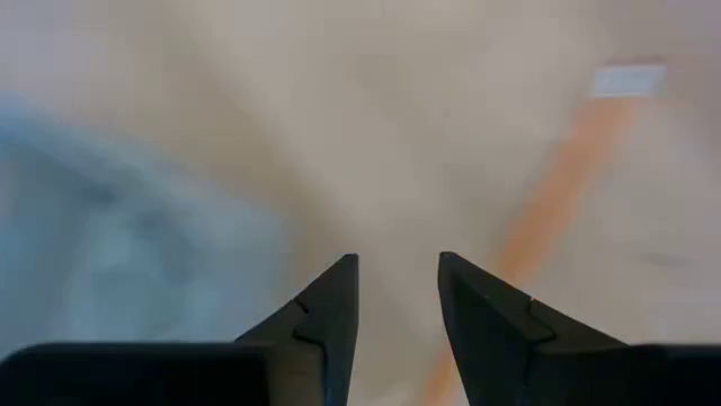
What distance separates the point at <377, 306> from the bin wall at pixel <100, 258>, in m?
0.157 meters
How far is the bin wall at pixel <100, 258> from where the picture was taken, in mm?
202 millimeters
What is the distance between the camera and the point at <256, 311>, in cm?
20.5 centimeters
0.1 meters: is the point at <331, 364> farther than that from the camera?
No
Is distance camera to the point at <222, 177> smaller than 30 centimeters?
Yes
